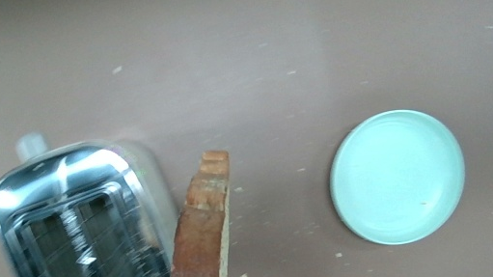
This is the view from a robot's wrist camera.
<question>For my lab report, what is the width of the blue plate?</question>
<answer>20.1 centimetres, roughly.</answer>
<question>depth of the blue plate</question>
<answer>56.2 centimetres.</answer>
